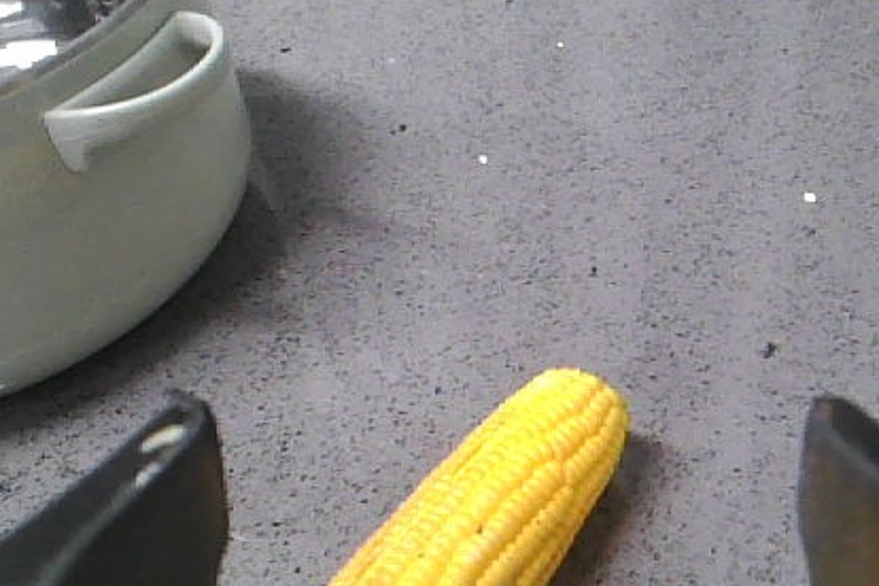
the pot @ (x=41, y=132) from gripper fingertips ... 28.0 centimeters
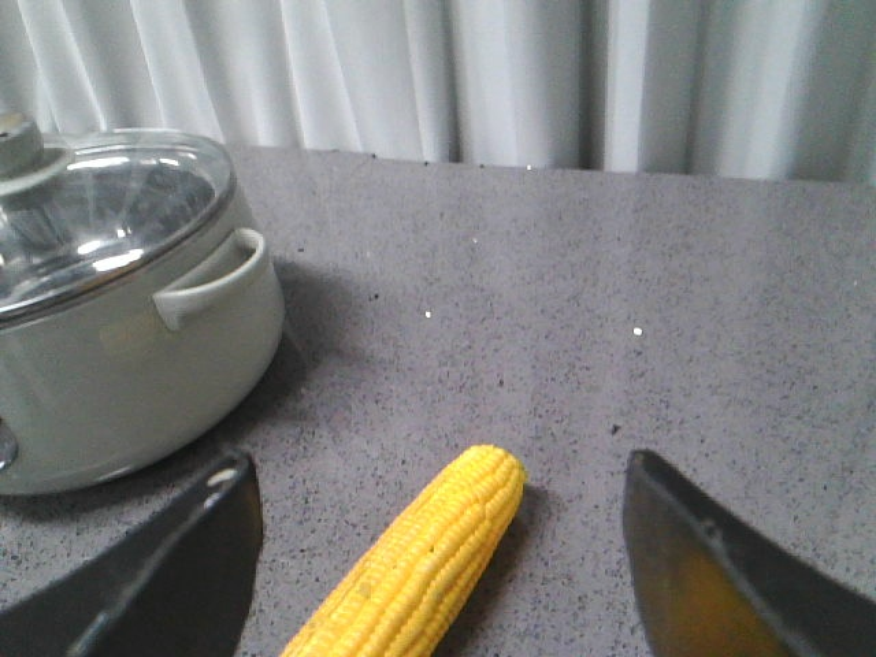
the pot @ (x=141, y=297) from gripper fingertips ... 28.2 centimeters
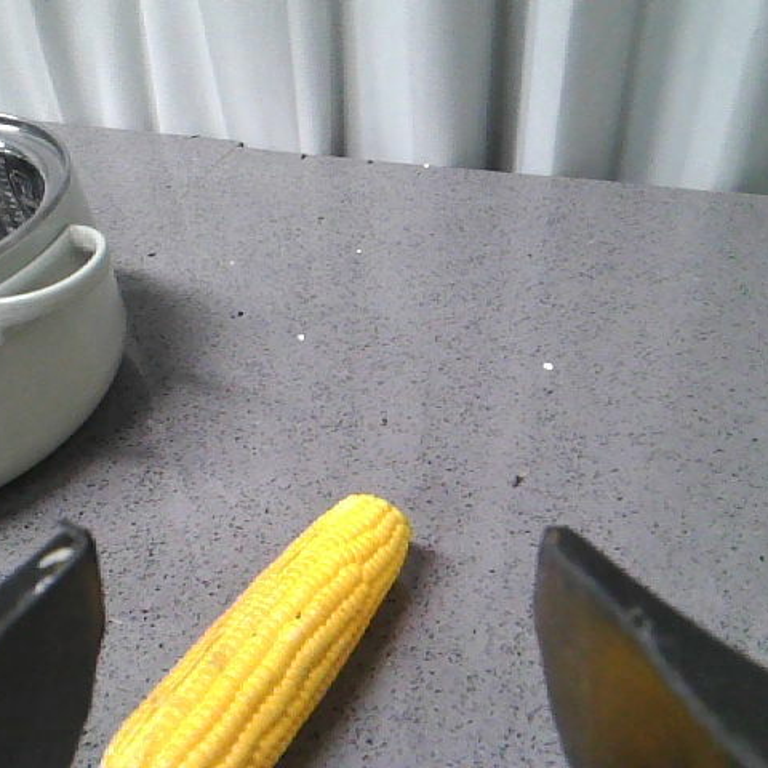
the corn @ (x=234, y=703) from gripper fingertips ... 17.4 centimeters
